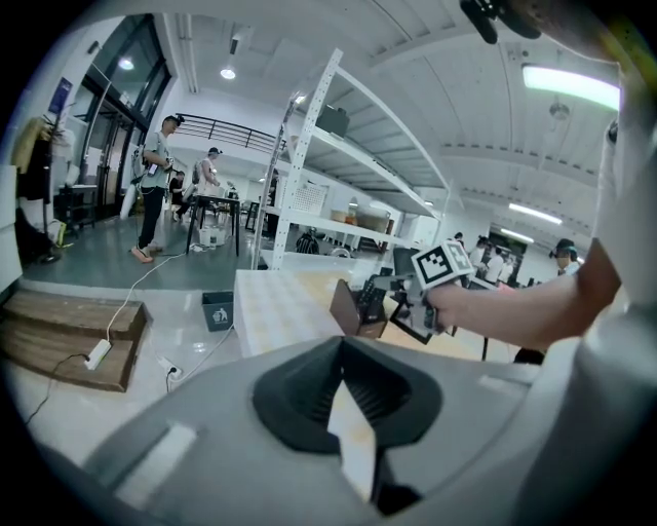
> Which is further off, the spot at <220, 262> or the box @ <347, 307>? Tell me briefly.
The farther one is the spot at <220, 262>.
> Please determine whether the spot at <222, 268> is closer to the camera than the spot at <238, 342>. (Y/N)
N
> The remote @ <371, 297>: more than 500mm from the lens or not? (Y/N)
N
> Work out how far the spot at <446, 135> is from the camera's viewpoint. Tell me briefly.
Approximately 1760mm.
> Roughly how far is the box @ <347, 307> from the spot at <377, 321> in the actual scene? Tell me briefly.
I'd say 90mm.
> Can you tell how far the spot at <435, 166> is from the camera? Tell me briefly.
It's 1276mm away.
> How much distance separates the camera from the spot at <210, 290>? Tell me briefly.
Its depth is about 1094mm.
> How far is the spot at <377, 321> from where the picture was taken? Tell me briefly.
Somewhere near 399mm.
